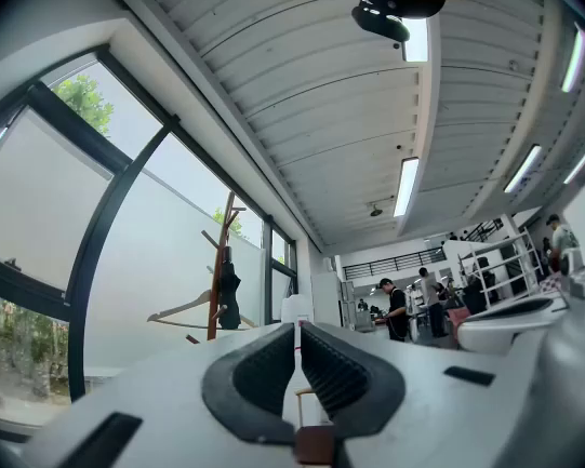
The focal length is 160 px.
Point to the umbrella, then give the depth in feet.
(229, 294), 1.8 feet
Estimate depth: the point at (318, 205). Give it in feet. Tell me briefly.
I'd say 9.0 feet.
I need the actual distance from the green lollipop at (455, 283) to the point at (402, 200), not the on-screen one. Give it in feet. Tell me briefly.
I don't see any green lollipop in this image.
